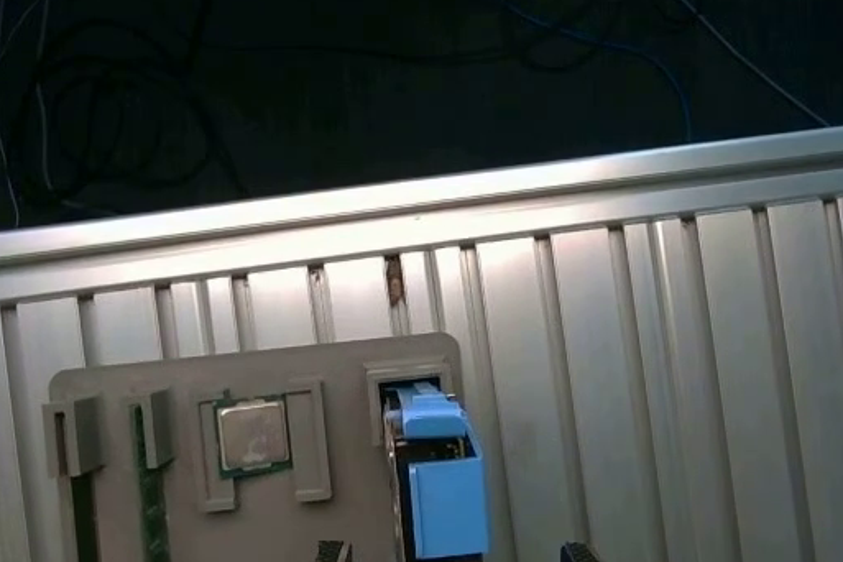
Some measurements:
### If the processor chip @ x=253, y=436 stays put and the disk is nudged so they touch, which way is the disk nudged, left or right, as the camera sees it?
Left.

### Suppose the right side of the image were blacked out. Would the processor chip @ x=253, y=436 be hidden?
No.

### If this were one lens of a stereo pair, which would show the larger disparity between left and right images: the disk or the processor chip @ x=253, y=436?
The disk.

